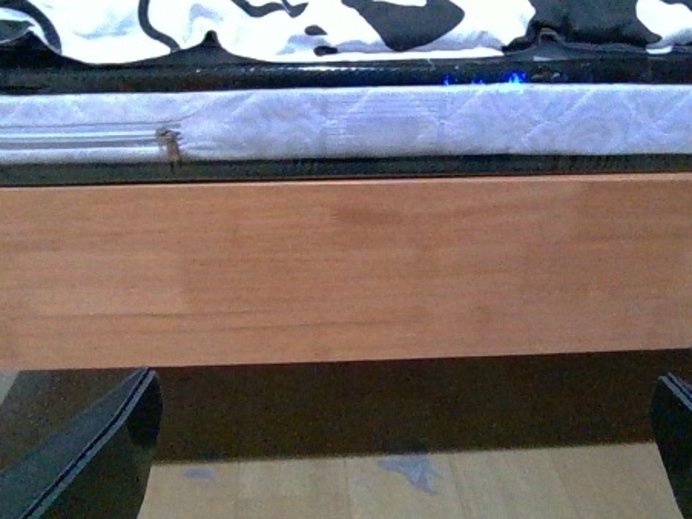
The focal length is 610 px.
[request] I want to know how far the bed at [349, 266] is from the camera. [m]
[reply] 0.484 meters
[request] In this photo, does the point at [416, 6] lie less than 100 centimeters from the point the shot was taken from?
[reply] yes
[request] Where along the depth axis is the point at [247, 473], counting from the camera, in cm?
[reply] 73.4 centimeters
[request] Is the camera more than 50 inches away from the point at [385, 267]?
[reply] no
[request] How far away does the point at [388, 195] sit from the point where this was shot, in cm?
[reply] 45.8 centimeters
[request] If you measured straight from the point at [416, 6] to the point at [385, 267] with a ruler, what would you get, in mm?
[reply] 196 millimeters
